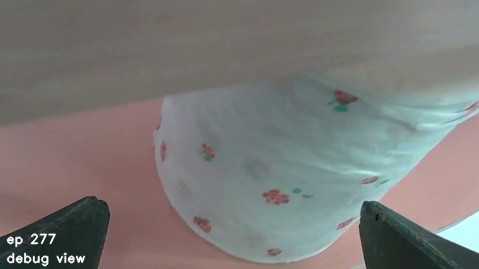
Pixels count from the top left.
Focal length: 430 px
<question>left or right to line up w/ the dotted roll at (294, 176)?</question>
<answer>right</answer>
